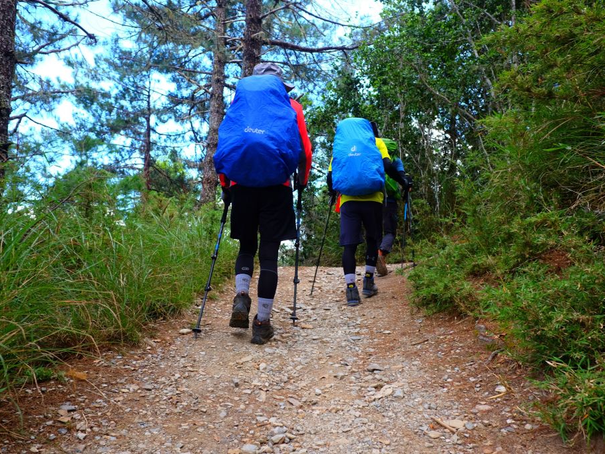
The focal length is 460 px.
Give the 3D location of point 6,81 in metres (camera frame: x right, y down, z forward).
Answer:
(-3.52, -1.73, 5.54)

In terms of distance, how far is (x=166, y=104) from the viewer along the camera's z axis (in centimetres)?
1615

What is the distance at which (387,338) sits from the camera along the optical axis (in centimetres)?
430

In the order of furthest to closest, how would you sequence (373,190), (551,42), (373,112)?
(373,112) → (373,190) → (551,42)

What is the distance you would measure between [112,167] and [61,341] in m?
15.6

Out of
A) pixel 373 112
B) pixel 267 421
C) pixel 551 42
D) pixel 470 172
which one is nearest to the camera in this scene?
pixel 267 421

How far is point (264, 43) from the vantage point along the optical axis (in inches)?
420

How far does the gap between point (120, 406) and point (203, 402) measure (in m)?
0.50

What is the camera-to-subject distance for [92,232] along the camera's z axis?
12.1ft

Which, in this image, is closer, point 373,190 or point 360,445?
point 360,445

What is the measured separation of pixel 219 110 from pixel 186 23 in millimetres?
3229

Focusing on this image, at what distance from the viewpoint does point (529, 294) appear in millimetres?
2872

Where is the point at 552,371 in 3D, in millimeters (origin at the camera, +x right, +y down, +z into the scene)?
(1427, 821, 2641)

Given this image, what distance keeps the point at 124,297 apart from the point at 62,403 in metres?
1.07

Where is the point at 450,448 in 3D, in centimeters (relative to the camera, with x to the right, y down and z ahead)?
(79, 118, 247)

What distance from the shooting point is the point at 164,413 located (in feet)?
9.38

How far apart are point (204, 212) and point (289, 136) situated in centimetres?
342

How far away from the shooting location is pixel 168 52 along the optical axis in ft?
47.9

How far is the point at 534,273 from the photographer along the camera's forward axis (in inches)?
128

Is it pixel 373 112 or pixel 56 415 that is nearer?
pixel 56 415

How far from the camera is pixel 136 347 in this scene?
3632mm

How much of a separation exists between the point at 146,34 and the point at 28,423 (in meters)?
8.19

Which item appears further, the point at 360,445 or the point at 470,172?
the point at 470,172
